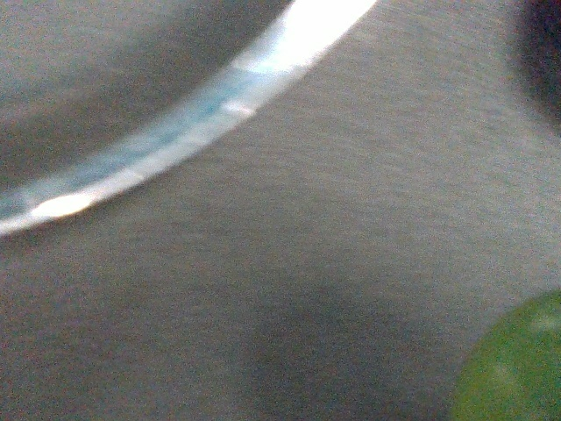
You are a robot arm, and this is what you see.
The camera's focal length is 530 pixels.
Euclidean distance the point at (127, 80) to the point at (136, 302) (cm) = 4.6
range to the point at (212, 292) (cm) = 11.4
sensor-to-point at (287, 159) distance (cm) = 11.3
the point at (434, 107) depth estimate (cm) = 11.3
